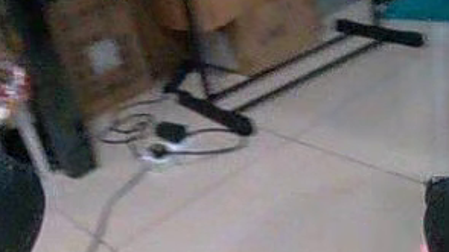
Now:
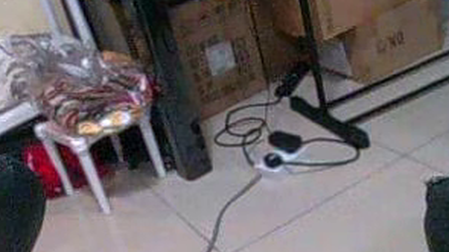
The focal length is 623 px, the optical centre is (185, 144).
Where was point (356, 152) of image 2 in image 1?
[243, 139]
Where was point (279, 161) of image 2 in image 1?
[165, 152]
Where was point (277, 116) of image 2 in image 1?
[163, 110]
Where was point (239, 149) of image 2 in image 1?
[125, 145]
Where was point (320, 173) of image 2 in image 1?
[207, 161]
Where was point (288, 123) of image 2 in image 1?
[174, 116]
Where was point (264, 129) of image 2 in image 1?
[149, 123]
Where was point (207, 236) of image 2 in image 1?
[94, 231]
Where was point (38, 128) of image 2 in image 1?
out of view
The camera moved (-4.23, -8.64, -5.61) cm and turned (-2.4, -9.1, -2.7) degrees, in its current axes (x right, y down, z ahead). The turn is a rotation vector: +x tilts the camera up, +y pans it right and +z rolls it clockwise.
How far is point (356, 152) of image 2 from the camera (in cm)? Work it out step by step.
Match in image 1: (243, 139)
Lens distortion: small
Without the rotation = (243, 139) rotated by (2.4, 9.1, 2.7) degrees = (346, 118)
Disparity in y = 118 - 152 = -34 px
Pixels from centre = 118 - 144 = -26 px
Depth = (focal length × move down - pixels from centre × move ahead) / disparity = (623 × (-8.64) - (-26) × (-5.61)) / (-34) = (-5382.72 - 145.86) / (-34) = -5528.58 / (-34) = 162.6 cm
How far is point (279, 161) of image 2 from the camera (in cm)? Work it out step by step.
Match in image 1: (165, 152)
Lens distortion: small
Without the rotation = (165, 152) rotated by (2.4, 9.1, 2.7) degrees = (265, 127)
Disparity in y = 127 - 161 = -34 px
Pixels from centre = 127 - 144 = -17 px
Depth = (focal length × move down - pixels from centre × move ahead) / disparity = (623 × (-8.64) - (-17) × (-5.61)) / (-34) = (-5382.72 - 95.37) / (-34) = -5478.09 / (-34) = 161.1 cm
